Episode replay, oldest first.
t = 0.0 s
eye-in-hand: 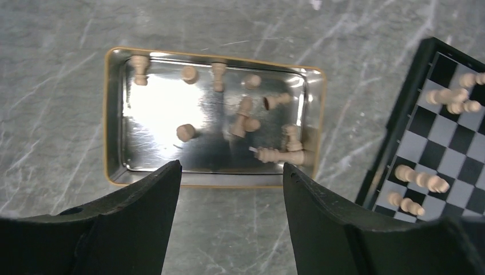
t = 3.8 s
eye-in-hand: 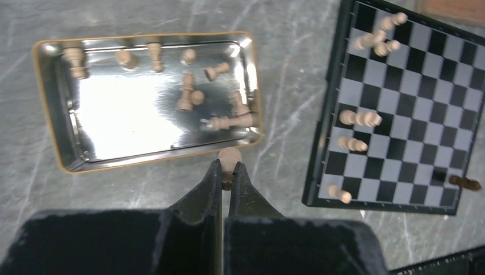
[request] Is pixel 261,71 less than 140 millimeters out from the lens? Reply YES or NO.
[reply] NO.
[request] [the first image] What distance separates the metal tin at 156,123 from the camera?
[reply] Approximately 253 millimeters.
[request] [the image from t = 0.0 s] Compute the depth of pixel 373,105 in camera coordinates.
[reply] Roughly 294 millimeters.
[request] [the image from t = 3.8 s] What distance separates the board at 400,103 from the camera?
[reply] Maybe 343 millimeters.
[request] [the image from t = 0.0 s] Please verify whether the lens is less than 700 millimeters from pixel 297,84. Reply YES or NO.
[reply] YES.
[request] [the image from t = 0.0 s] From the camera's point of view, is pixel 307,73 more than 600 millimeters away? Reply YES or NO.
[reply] NO.
